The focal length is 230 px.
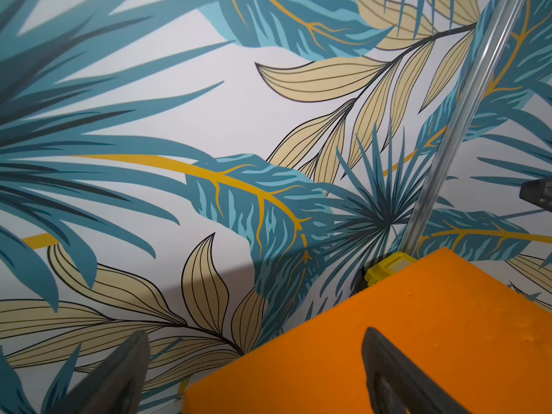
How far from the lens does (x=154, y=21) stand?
229mm

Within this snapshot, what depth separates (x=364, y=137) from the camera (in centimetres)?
48.8

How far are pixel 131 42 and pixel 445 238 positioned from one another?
0.809m

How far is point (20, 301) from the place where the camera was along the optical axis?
0.246 meters

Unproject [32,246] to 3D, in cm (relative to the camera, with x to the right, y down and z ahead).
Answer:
(-27.4, 4.2, 23.5)

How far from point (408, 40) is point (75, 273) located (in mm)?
641

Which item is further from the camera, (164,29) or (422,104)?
(422,104)

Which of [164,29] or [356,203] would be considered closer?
[164,29]

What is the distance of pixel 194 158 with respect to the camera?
1.006ft

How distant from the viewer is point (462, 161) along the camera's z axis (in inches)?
25.17

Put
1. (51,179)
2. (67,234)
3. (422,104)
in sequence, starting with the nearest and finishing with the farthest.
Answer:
(51,179) → (67,234) → (422,104)

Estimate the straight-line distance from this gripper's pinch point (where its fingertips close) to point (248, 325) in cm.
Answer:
46.1

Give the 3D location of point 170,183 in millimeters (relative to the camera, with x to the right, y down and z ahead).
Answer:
(-143, -30, 299)

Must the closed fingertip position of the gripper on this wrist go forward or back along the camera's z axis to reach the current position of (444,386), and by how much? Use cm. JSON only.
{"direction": "forward", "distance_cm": 11.7}

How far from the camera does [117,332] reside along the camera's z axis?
333mm

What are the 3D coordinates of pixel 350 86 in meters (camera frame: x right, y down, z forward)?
(0.126, -0.196, 0.415)

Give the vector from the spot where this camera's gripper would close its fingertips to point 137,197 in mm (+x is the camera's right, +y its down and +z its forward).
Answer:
(-169, -61, 187)

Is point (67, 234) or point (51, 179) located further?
point (67, 234)

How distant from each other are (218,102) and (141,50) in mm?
97

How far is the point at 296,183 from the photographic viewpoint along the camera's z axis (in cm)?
43.1

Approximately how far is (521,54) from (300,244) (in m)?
0.594

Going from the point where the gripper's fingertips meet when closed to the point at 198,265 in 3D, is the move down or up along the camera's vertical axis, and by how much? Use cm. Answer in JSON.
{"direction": "down", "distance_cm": 4.1}

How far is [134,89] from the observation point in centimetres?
24.0

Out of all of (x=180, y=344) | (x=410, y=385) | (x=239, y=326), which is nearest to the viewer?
(x=410, y=385)

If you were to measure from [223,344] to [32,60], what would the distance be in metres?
0.506

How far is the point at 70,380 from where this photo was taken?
31.8 centimetres

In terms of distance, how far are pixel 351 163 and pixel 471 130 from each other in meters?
0.357
